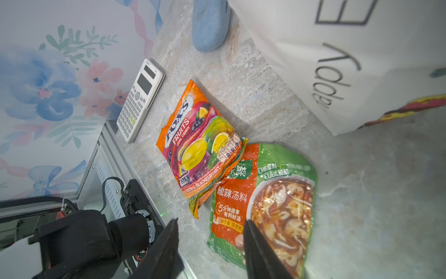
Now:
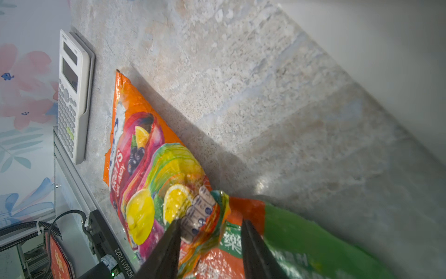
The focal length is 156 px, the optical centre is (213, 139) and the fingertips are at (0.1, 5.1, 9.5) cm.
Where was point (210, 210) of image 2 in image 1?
[237, 143]
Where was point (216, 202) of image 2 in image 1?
[241, 140]
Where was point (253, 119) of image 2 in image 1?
[257, 108]
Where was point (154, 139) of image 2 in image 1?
[211, 113]
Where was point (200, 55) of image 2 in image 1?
[235, 80]
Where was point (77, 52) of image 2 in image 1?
[156, 71]
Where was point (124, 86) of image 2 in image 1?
[193, 88]
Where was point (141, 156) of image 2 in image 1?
[201, 122]
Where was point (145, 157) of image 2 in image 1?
[204, 122]
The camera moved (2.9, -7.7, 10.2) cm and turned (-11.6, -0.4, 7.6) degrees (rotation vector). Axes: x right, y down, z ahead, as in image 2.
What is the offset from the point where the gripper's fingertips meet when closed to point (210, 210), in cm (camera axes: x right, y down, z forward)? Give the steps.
In image 1: (237, 143)
Lens distortion: small
Corrected for the turn = (237, 143) rotated by (11.6, 0.4, -7.6) degrees = (237, 108)
Disparity in y = 108 - 210 = -102 px
Pixels from centre = 108 - 139 = -31 px
Depth = (focal length * move down - pixels from centre * move ahead) / disparity = (156 * (-7.7) - (-31) * 10.2) / (-102) = (-1201.2 - (-316.2)) / (-102) = -885 / (-102) = 8.7 cm
Right of the camera: about -0.2 cm
Down from the camera: about 3.7 cm
Offset = (right, down, depth) - fingertips = (-0.2, 3.7, 8.7) - (0.1, 5.1, 9.5) = (-0.3, -1.4, -0.8) cm
Would the fingertips close on that exact spot? maybe
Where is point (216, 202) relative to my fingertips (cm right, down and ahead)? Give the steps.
In image 1: (241, 140)
Lens distortion: small
Corrected for the turn = (241, 140) rotated by (11.6, 0.4, -7.6) degrees = (241, 104)
Disparity in y = 104 - 202 = -98 px
Pixels from centre = 104 - 139 = -35 px
Depth = (focal length * move down - pixels from centre * move ahead) / disparity = (156 * (-7.7) - (-35) * 10.2) / (-98) = (-1201.2 - (-357)) / (-98) = -844.2 / (-98) = 8.6 cm
Right of the camera: about 0.2 cm
Down from the camera: about 3.2 cm
Offset = (right, down, depth) - fingertips = (0.2, 3.2, 8.6) - (0.1, 5.1, 9.5) = (0.1, -1.9, -0.9) cm
Would the fingertips close on that exact spot? no
